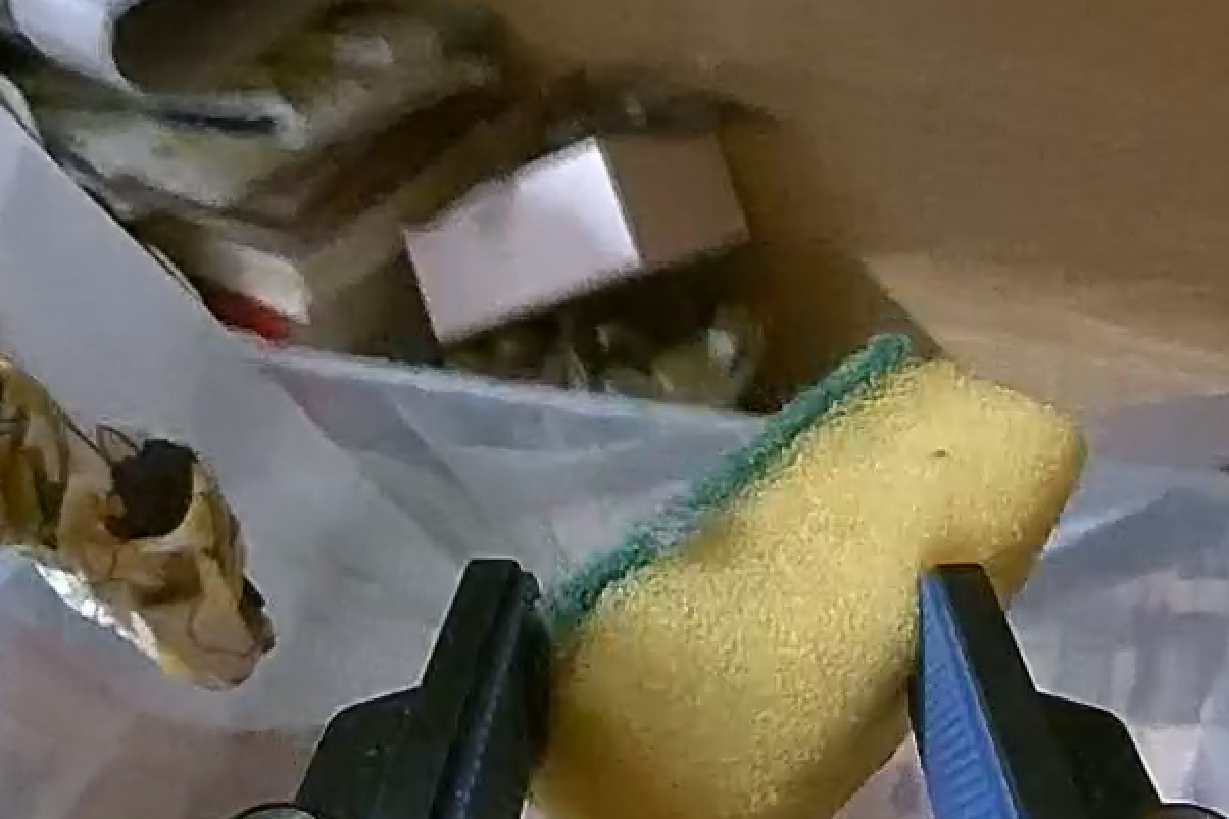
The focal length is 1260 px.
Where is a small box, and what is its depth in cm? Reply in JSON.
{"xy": [607, 211], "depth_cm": 32.1}
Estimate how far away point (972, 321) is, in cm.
37.2
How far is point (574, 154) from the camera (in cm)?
32.1
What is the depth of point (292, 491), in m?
0.335
